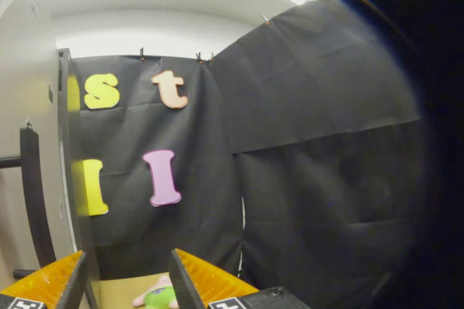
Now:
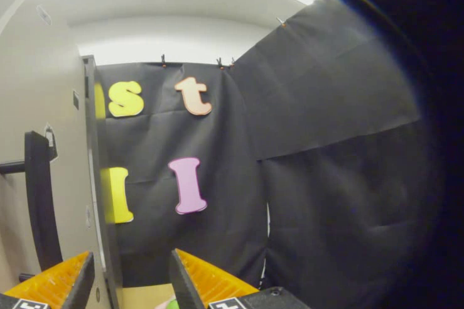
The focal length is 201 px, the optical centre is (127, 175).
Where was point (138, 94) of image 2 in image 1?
[114, 86]
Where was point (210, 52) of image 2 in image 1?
[189, 46]
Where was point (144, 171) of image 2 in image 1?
[119, 163]
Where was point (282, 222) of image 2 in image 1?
[257, 215]
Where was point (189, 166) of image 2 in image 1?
[164, 159]
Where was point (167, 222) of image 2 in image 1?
[142, 214]
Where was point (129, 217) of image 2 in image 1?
[104, 209]
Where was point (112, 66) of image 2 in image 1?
[89, 58]
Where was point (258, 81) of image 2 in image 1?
[236, 76]
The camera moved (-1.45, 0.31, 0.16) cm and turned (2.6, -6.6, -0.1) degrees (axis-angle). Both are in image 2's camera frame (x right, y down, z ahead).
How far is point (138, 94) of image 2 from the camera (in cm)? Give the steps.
Match in image 1: (114, 86)
Lens distortion: too large to triangulate
Depth ~ 106.9 cm
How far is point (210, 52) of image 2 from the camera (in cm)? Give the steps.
Match in image 1: (189, 46)
Lens distortion: too large to triangulate
Depth ~ 107.4 cm
